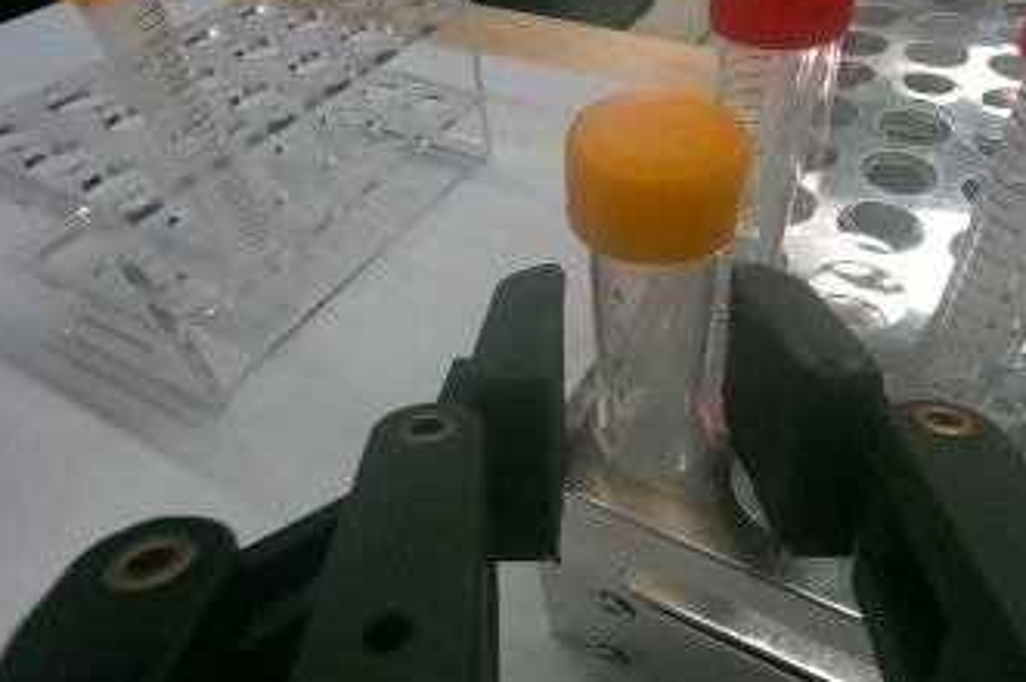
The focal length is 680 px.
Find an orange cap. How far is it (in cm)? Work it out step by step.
Location: (655, 141)
Edges: (568, 176), (745, 176)
Apparent size = 745 - 568 = 177 px
Real size: about 1.9 cm
Depth = focal length * real size / apparent size = 680 * 1.9 / 177 = 7.3 cm
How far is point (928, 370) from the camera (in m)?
0.119
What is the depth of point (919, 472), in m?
0.062
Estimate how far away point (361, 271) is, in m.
0.249
